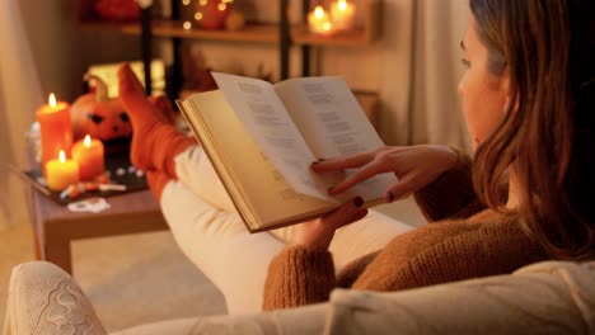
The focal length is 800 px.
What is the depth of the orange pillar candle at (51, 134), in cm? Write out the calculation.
Endpoints: (53, 93), (45, 176)
Real size ≈ 19.3 cm
Size in the image = √((53 − 45)² + (176 − 93)²) = 83 px
Distance from the camera = focal length × real size / size in the image = 800 × 19.3 / 83 = 186.0 cm
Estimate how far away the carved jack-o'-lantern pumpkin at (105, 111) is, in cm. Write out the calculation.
Endpoints: (100, 77), (100, 140)
Real size ≈ 16.3 cm
Size in the image = 140 − 77 = 63 px
Distance from the camera = focal length × real size / size in the image = 800 × 16.3 / 63 = 207.0 cm
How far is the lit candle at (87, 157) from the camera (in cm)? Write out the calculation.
Endpoints: (87, 134), (87, 181)
Real size ≈ 10.9 cm
Size in the image = 181 − 134 = 47 px
Distance from the camera = focal length × real size / size in the image = 800 × 10.9 / 47 = 185.5 cm
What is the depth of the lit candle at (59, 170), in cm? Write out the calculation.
Endpoints: (61, 149), (61, 190)
Real size ≈ 9.2 cm
Size in the image = 190 − 149 = 41 px
Distance from the camera = focal length × real size / size in the image = 800 × 9.2 / 41 = 179.5 cm
